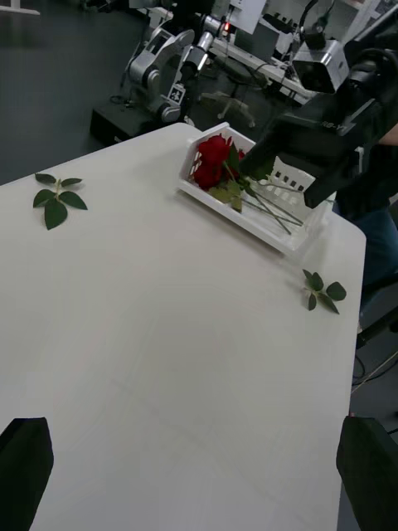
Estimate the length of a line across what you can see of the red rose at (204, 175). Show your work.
Physical size ~ 6.6 cm
Opposite edges: (194, 173), (220, 179)
Apparent size = sqrt((220 - 194)**2 + (179 - 173)**2) = 27 px
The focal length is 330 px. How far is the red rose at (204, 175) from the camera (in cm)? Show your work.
Depth = focal length * physical size / apparent size = 330 * 6.6 / 27 = 80.7 cm
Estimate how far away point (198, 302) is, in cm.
57.6
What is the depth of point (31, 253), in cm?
51.8
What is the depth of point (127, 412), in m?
0.405
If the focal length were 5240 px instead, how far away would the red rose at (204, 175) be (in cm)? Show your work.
Depth = focal length * physical size / apparent size = 5240 * 6.6 / 27 = 1280.9 cm
